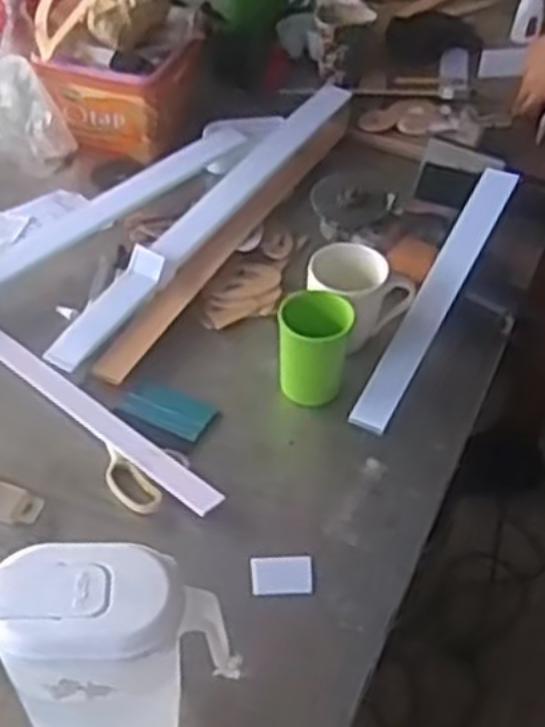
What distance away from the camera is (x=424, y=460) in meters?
0.977

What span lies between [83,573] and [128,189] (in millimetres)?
726

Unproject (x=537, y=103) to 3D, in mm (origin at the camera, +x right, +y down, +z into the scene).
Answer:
(358, -347, 1378)

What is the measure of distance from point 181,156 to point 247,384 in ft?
1.317

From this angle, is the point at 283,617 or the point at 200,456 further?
the point at 200,456

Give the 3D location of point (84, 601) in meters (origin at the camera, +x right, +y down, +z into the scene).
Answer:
(-0.130, 0.164, 0.627)

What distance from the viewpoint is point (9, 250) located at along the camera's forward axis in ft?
3.859

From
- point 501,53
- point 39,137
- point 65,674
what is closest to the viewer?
point 65,674

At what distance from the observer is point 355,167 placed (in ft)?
4.399

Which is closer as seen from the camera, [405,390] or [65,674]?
[65,674]

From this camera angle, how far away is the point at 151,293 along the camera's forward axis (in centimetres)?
111.2

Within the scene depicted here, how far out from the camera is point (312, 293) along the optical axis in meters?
0.997

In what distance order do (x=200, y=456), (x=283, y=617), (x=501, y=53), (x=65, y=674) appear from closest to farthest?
1. (x=65, y=674)
2. (x=283, y=617)
3. (x=200, y=456)
4. (x=501, y=53)

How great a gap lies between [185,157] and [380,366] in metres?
0.443

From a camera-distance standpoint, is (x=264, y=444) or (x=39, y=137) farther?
(x=39, y=137)

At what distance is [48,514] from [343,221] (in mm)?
494

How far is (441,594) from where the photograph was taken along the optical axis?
1639 mm

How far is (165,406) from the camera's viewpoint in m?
1.014

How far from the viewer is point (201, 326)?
1.108 meters

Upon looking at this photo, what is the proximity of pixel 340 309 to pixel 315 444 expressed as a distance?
140mm

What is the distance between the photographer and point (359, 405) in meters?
1.023

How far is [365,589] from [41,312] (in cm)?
50.1

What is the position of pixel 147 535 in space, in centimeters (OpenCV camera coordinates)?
(-12.1, 16.7, 89.0)
